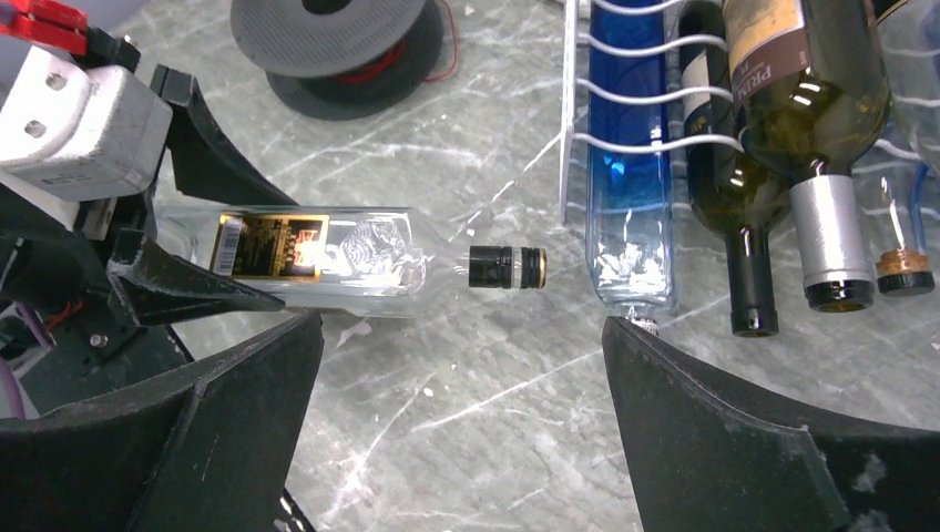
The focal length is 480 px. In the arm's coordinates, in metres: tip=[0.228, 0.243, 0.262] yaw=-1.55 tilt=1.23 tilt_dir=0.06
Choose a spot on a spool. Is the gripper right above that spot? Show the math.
Spool: pixel (344, 52)
Going straight down, the gripper lands at: (515, 397)
Gap right in the image ~ -0.140 m
Gap up in the image ~ 0.295 m
Image right, in the arm's axes = (cos(yaw), sin(yaw)) = (cos(-1.55), sin(-1.55)) = (0.021, -1.000)
Image up, in the arm's axes = (-sin(yaw), cos(yaw)) = (1.000, 0.021)
Move = gap right * image right + gap up * image up = -0.140 * (0.021, -1.000) + 0.295 * (1.000, 0.021) = (0.292, 0.146) m
Goal = tip + move = (0.228, 0.243) + (0.292, 0.146) = (0.520, 0.389) m
Distance to move = sqrt(0.292**2 + 0.146**2) = 0.326 m
Lined up (within 0.02 m)? 0.326 >= 0.02, so no
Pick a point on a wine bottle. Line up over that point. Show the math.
Wine bottle: pixel (360, 261)
Going straight down, the gripper lands at: (515, 397)
Gap right in the image ~ -0.087 m
Gap up in the image ~ 0.073 m
Image right, in the arm's axes = (cos(yaw), sin(yaw)) = (cos(-1.55), sin(-1.55)) = (0.021, -1.000)
Image up, in the arm's axes = (-sin(yaw), cos(yaw)) = (1.000, 0.021)
Move = gap right * image right + gap up * image up = -0.087 * (0.021, -1.000) + 0.073 * (1.000, 0.021) = (0.071, 0.089) m
Goal = tip + move = (0.228, 0.243) + (0.071, 0.089) = (0.299, 0.332) m
Distance to move = sqrt(0.071**2 + 0.089**2) = 0.114 m
Lined up before the move (within 0.02 m)? 0.114 >= 0.02, so no
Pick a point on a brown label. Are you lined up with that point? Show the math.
Brown label: pixel (768, 54)
Going straight down, the gripper lands at: (515, 397)
Gap right in the image ~ 0.159 m
Gap up in the image ~ 0.168 m
Image right, in the arm's axes = (cos(yaw), sin(yaw)) = (cos(-1.55), sin(-1.55)) = (0.021, -1.000)
Image up, in the arm's axes = (-sin(yaw), cos(yaw)) = (1.000, 0.021)
Move = gap right * image right + gap up * image up = 0.159 * (0.021, -1.000) + 0.168 * (1.000, 0.021) = (0.171, -0.155) m
Goal = tip + move = (0.228, 0.243) + (0.171, -0.155) = (0.399, 0.088) m
Distance to move = sqrt(0.171**2 + (-0.155)**2) = 0.231 m
Lined up (within 0.02 m)? 0.231 >= 0.02, so no
